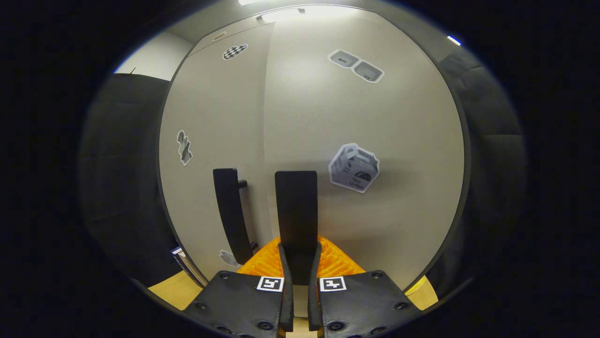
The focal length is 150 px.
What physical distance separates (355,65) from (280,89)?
100 millimetres

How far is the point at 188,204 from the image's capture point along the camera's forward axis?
0.683 ft

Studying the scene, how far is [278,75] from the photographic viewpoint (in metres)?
0.15

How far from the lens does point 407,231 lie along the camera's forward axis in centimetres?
14.7

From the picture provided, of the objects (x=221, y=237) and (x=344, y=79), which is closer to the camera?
(x=344, y=79)

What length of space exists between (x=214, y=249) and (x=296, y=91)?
1.051 ft

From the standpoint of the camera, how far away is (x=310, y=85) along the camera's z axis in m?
0.14

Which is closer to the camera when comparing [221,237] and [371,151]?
[371,151]

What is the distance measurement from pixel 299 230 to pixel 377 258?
0.14m

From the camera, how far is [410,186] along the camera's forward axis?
5.52 inches

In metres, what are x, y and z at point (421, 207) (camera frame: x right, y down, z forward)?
(0.153, 0.050, 0.139)

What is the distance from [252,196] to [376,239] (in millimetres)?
170

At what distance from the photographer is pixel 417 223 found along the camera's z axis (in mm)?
142

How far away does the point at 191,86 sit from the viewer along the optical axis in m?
0.18

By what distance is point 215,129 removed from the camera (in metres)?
0.18

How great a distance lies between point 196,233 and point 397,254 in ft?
1.15

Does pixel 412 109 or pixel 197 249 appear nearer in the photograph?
pixel 412 109

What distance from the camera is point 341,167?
0.489 ft

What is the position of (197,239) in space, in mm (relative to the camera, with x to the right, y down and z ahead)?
(-210, 154, 221)

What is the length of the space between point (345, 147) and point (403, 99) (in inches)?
4.18

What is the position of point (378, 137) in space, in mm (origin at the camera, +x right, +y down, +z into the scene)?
(84, -42, 140)
